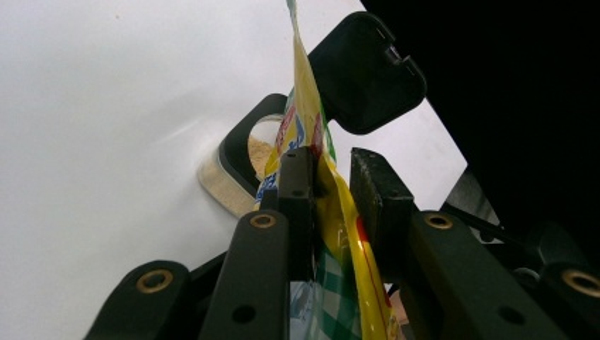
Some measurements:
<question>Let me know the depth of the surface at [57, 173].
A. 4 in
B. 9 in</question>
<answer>B</answer>
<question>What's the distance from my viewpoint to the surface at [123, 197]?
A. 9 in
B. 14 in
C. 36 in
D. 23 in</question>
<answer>A</answer>
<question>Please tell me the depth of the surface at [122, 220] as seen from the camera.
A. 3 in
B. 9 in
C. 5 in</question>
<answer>B</answer>
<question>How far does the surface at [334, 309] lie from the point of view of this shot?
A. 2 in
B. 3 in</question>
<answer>B</answer>
